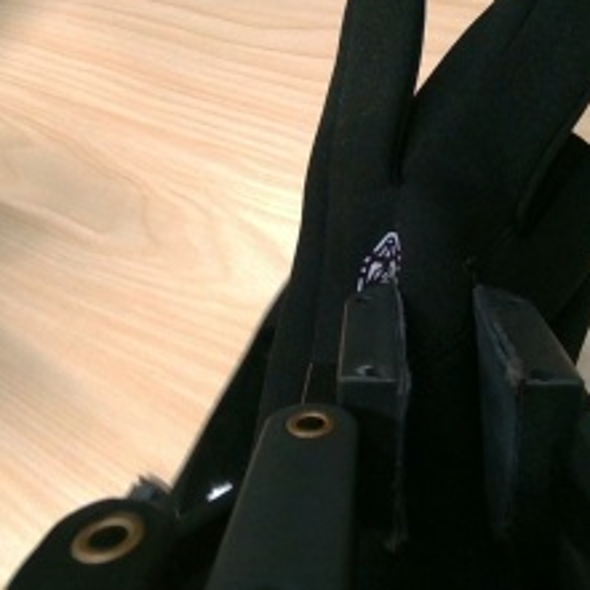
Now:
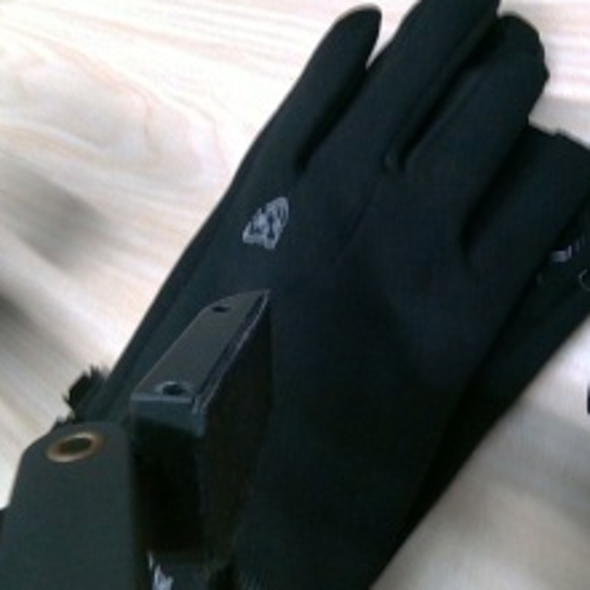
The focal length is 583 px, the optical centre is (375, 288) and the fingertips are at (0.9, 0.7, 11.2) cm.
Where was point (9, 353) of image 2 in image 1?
[15, 433]
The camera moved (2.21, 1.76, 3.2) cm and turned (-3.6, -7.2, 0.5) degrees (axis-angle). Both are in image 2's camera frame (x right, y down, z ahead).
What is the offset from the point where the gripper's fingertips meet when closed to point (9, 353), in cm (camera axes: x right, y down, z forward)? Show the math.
Match in image 1: (15, 433)
Lens distortion: small
Without the rotation = (15, 433) rotated by (3.6, 7.2, -0.5) degrees = (114, 389)
Parallax in x = 114 - 9 = 105 px
Pixels from centre = 114 - 375 = -261 px
Depth = (focal length * move right - pixels from centre * move ahead) / parallax = (583 * 2.21 - (-261) * 3.2) / 105 = (1288.43 - (-835.2)) / 105 = 2123.63 / 105 = 20.2 cm
Right of the camera = (x - centre x) * depth / focal length = (9 - 375) * 20.2 / 583 = -12.7 cm
Down from the camera = (y - centre y) * depth / focal length = (353 - 288) * 20.2 / 583 = 2.3 cm
Offset = (right, down, depth) - fingertips = (-12.7, 2.3, 20.2) - (0.9, 0.7, 11.2) = (-13.6, 1.6, 9.0) cm
Between the fingers? no
